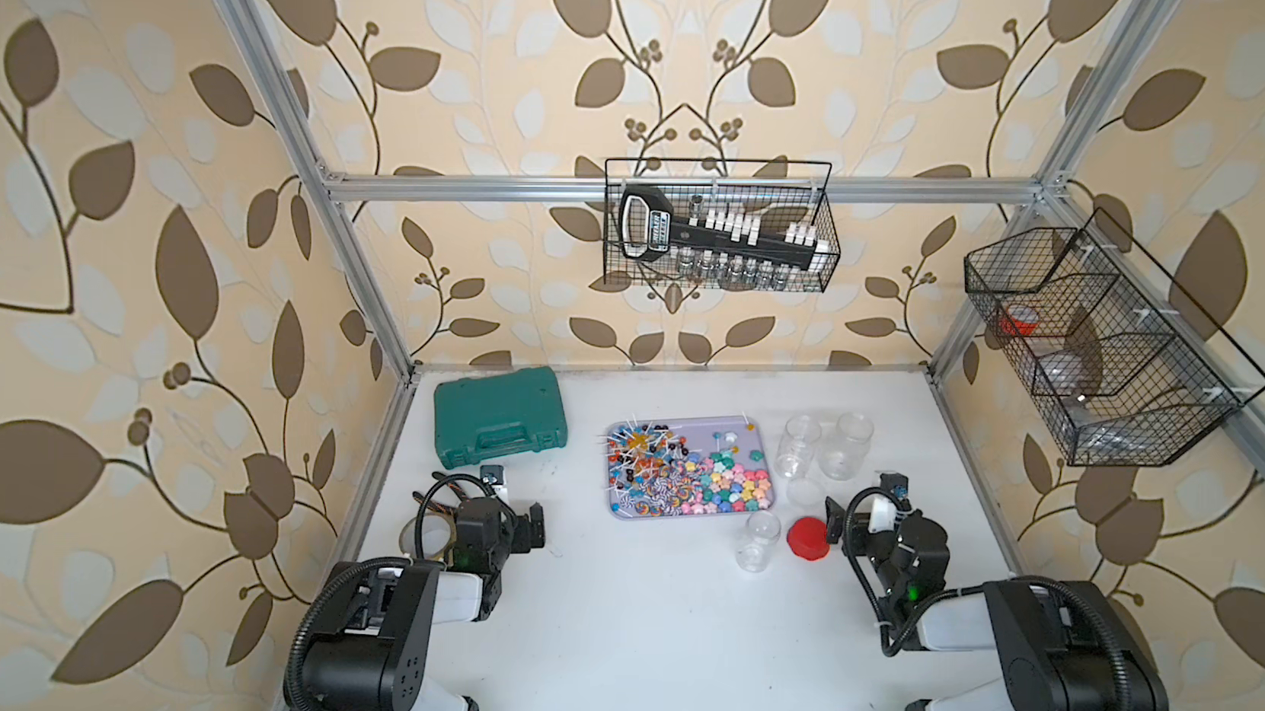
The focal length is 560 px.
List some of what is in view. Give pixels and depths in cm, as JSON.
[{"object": "clear plastic jar lid", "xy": [803, 493], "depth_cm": 104.0}, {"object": "red item in basket", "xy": [1024, 328], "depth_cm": 83.3}, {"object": "black socket set rack", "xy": [648, 227], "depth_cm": 87.3}]
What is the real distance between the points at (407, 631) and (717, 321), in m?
0.879
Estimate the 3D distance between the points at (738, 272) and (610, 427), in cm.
39.4
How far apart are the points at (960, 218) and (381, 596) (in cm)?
108.2
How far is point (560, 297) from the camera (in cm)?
112.2
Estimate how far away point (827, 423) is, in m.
0.987
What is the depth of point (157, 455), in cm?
63.5
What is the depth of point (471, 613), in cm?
66.7
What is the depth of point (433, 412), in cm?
109.9
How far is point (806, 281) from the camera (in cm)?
89.8
